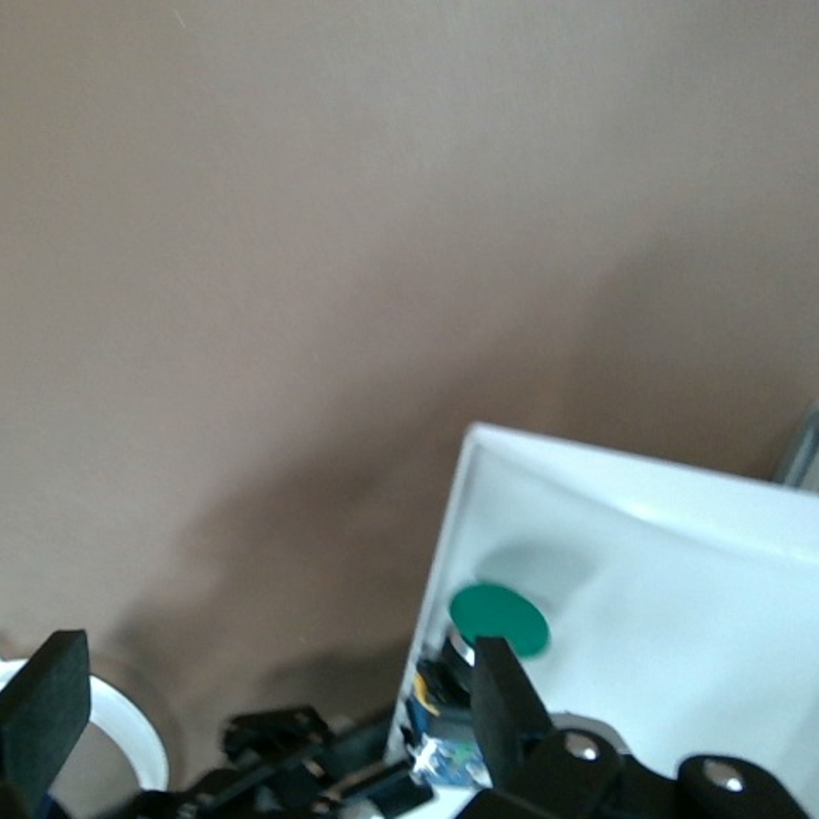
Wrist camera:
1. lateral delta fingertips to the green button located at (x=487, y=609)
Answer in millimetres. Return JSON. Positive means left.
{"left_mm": -70}
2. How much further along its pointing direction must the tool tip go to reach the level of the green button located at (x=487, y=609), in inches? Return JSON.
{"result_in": 3.1}
